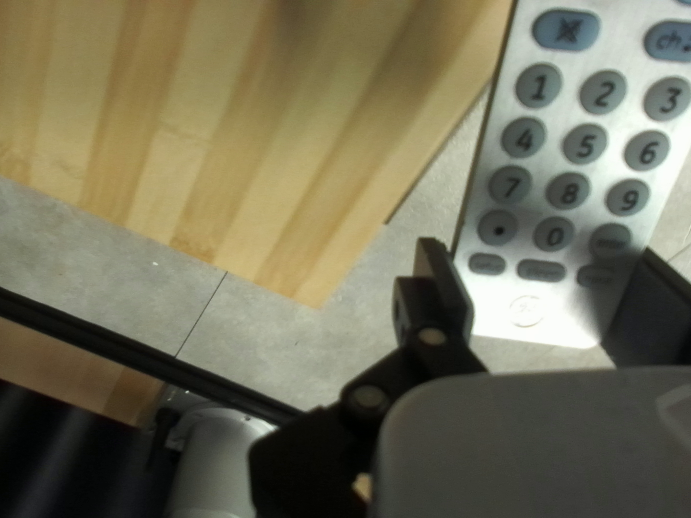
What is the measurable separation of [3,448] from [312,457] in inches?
28.71

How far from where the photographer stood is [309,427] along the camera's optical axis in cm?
10.4

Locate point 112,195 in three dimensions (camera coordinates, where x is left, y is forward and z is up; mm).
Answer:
(105, 225, 28)

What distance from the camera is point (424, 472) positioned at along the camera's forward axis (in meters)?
0.071

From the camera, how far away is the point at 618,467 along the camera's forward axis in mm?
70

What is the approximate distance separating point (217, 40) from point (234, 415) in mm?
480

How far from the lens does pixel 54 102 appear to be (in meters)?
0.198

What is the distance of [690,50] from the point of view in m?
0.121

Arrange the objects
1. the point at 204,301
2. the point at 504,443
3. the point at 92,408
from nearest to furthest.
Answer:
the point at 504,443 → the point at 204,301 → the point at 92,408

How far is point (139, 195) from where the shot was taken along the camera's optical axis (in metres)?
0.225

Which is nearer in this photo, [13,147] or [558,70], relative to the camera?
[558,70]

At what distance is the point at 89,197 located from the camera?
225 millimetres

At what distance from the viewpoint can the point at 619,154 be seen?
13.2cm

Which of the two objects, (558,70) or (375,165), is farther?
(375,165)

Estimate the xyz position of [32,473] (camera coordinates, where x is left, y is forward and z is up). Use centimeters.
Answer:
(40.1, 63.2, -27.6)

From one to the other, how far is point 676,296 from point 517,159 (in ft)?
0.158

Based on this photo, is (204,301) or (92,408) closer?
(204,301)

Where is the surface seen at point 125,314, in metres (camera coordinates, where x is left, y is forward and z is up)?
(0.209, 0.477, -0.053)

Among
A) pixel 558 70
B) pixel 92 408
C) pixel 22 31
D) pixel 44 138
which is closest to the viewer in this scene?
pixel 558 70

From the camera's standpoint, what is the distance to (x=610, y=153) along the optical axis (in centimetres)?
13.2

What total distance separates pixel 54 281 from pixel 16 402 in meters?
0.355

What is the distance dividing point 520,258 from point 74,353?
49.9 cm
